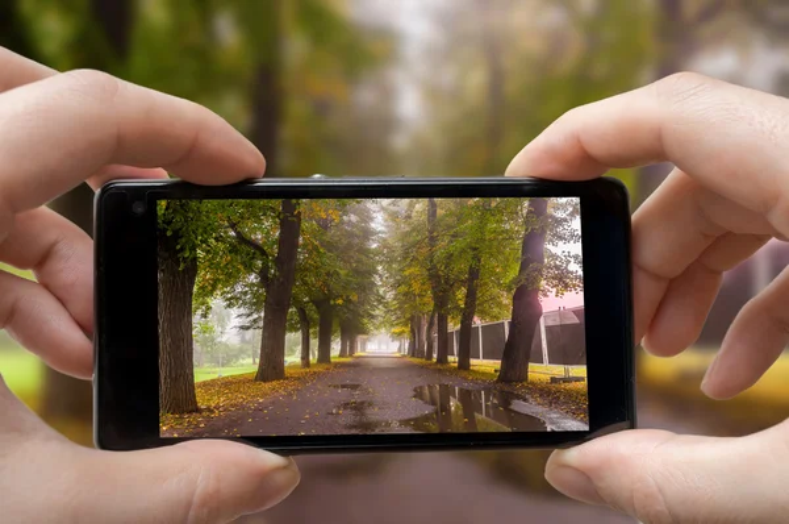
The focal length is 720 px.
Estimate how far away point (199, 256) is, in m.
0.184
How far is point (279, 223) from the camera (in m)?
0.186
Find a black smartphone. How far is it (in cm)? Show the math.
Position in the image: (362, 312)
Endpoints: (97, 316), (630, 312)
Size in the image = sqrt((630 - 97)**2 + (316 - 312)**2) = 533 px
Real size ~ 13.9 cm
Distance from the camera = focal length * real size / size in the image = 720 * 13.9 / 533 = 18.8 cm
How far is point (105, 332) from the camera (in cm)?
17.8
